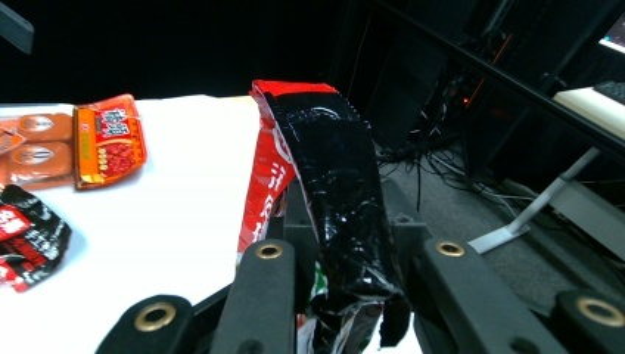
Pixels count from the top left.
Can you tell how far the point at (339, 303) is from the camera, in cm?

Somewhere near 6.9 cm.

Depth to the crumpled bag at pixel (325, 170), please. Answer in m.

Depth: 0.088 m.

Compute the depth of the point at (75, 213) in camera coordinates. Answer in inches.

The point at (75, 213) sits about 14.9 in away.

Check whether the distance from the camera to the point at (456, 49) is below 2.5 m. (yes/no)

yes

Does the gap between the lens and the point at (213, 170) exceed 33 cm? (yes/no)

yes

